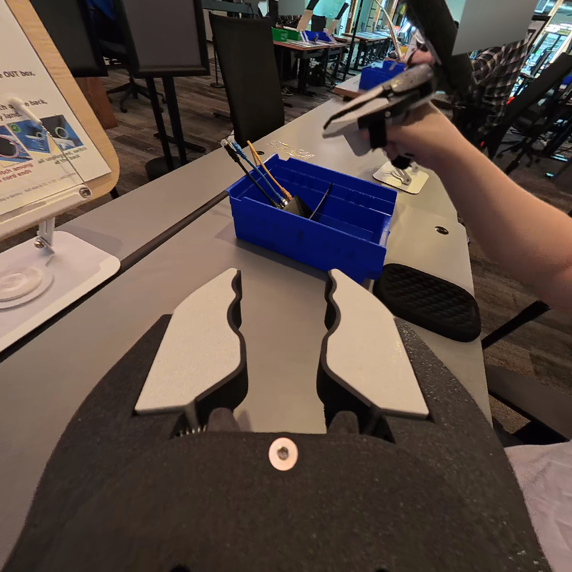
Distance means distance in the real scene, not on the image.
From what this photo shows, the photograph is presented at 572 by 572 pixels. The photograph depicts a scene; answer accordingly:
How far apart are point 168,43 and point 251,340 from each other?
870 mm

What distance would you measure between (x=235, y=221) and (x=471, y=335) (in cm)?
44.8

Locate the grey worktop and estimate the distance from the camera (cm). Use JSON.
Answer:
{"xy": [185, 278], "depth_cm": 40.3}

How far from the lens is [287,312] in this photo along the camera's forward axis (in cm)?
38.5

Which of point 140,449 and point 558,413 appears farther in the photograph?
point 558,413

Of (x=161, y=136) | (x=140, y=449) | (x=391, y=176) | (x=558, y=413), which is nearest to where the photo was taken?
(x=140, y=449)

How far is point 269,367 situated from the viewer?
0.322m

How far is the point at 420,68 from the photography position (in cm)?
31.7

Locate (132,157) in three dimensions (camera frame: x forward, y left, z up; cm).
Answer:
(210.8, 134.9, 113.2)

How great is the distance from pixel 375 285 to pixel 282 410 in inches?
10.81

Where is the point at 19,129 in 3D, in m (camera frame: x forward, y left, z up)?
(0.245, 0.272, 0.160)

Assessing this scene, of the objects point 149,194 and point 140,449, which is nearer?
point 140,449

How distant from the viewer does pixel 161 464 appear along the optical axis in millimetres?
47

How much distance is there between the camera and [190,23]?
68.6cm

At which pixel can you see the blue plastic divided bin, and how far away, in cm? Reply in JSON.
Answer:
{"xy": [309, 244], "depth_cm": 41.8}

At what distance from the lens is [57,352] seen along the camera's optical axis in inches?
11.70

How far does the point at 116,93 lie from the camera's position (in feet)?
10.154

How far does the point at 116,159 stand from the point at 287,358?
1.191 feet

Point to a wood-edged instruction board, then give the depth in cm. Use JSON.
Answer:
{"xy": [46, 124], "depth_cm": 26.3}

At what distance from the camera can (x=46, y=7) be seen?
0.626 m
